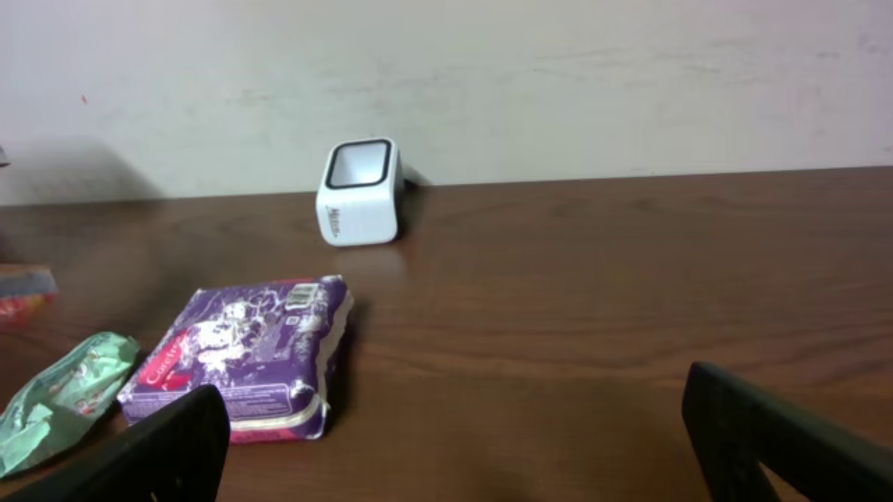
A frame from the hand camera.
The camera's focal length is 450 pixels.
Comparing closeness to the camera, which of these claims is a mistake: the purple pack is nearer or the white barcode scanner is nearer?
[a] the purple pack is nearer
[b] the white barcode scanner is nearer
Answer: b
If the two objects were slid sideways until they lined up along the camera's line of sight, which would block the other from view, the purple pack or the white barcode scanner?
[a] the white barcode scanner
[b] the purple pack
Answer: b
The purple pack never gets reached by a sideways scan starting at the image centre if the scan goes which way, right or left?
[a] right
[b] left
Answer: a
